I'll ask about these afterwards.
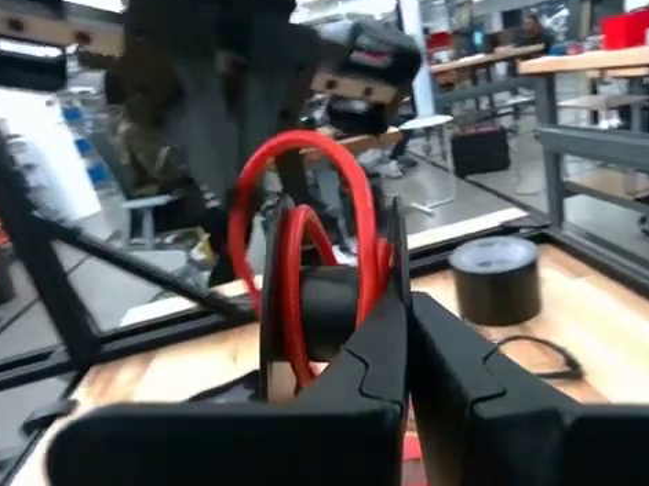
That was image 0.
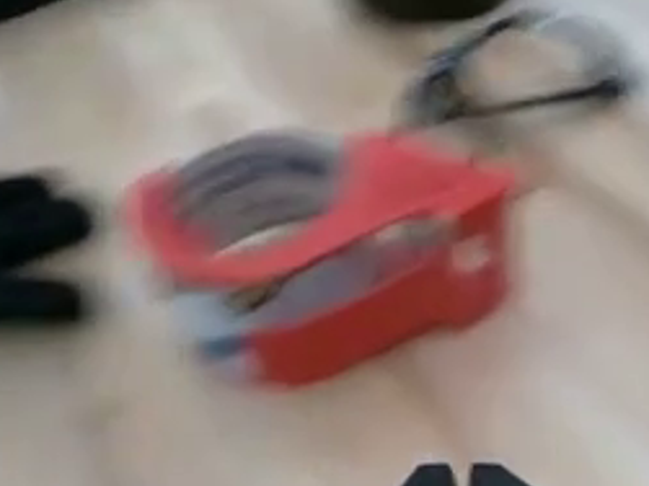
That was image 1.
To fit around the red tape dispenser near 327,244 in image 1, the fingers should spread 12cm.
